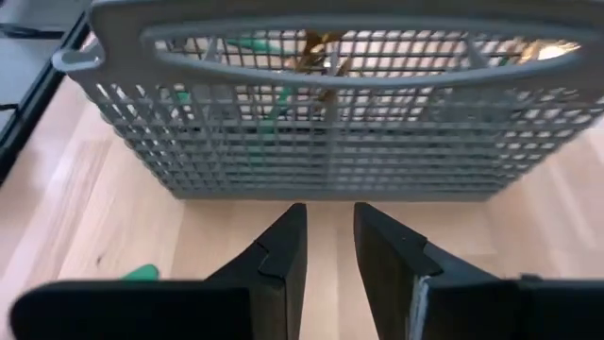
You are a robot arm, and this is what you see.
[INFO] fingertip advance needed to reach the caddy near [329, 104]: 9.4 cm.
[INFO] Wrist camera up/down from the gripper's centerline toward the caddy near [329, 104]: Up.
